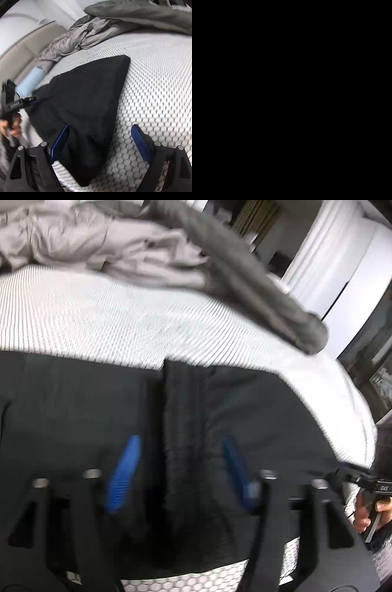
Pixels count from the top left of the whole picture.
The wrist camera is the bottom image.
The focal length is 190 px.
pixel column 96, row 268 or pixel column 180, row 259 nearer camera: Pixel column 96, row 268.
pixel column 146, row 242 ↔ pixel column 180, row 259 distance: 13.7 centimetres.
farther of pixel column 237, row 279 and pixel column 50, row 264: Pixel column 237, row 279.
